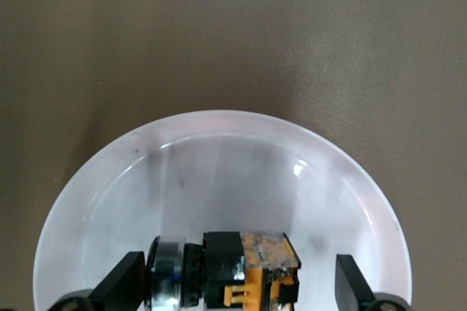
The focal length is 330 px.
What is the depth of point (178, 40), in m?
0.160
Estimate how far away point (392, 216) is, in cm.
15.6
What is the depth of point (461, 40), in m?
0.162
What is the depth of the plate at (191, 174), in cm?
16.0
